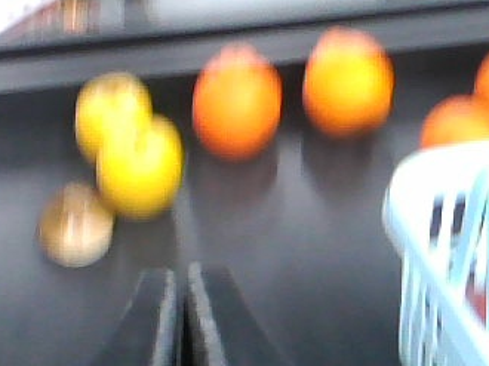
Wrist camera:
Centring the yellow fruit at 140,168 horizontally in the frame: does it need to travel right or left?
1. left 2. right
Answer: 2
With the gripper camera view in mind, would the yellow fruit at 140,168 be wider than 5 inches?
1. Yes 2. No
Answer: 2
